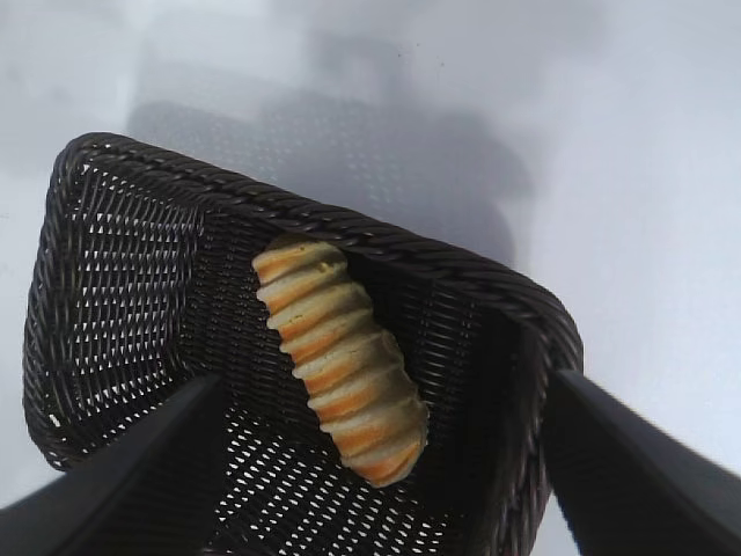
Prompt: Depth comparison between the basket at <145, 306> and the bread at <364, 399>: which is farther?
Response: basket

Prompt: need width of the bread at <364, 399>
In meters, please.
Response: 0.057

